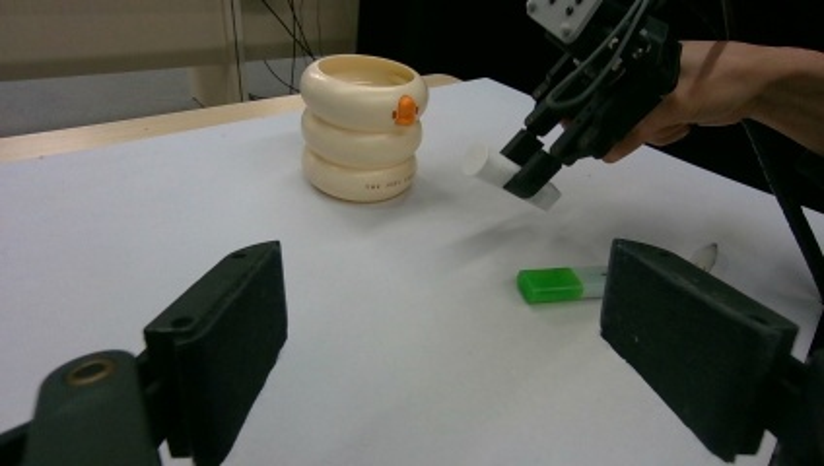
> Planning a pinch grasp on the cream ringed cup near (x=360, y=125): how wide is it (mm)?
Approx. 96 millimetres.
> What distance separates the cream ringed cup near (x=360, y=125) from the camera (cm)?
Approx. 31.4 centimetres.
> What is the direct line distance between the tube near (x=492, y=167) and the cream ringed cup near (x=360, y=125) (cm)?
Approx. 10.2 centimetres.
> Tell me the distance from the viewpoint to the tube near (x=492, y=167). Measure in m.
Approx. 0.299 metres.
